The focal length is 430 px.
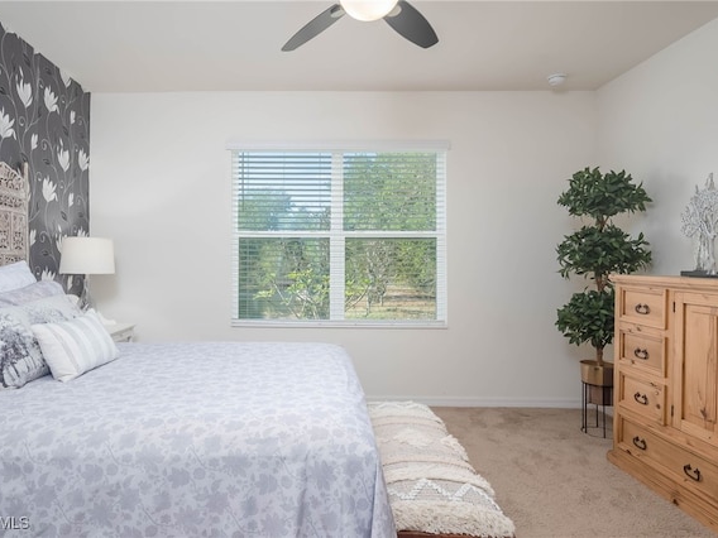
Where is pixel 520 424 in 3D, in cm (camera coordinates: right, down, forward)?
(122, 118, 329)

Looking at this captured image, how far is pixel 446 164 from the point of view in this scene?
3712 millimetres

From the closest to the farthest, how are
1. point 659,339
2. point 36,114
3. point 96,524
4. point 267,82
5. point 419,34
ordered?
1. point 96,524
2. point 419,34
3. point 659,339
4. point 36,114
5. point 267,82

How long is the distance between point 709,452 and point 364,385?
229 cm

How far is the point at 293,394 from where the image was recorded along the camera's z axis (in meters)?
1.65

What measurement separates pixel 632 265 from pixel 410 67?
213cm

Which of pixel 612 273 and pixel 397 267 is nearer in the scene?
pixel 612 273

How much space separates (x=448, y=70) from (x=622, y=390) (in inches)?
99.0

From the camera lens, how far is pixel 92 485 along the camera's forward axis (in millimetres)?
1253

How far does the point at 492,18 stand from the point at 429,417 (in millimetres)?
2335

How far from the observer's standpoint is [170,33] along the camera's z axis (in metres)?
2.72

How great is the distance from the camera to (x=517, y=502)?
223 cm

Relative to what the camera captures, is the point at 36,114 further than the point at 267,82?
No

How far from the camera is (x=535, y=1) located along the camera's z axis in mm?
2453

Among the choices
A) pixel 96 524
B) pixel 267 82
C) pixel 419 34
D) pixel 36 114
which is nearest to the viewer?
pixel 96 524

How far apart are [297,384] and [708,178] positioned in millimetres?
2563

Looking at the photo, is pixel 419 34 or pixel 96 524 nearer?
pixel 96 524

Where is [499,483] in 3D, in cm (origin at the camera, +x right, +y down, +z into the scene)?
(78, 119, 242)

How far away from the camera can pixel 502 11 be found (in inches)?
99.5

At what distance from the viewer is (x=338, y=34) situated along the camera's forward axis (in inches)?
108

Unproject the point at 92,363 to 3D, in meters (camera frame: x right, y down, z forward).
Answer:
(-1.23, 0.44, 1.96)

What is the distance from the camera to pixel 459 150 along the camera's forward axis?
12.2ft

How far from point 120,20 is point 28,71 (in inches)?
33.3
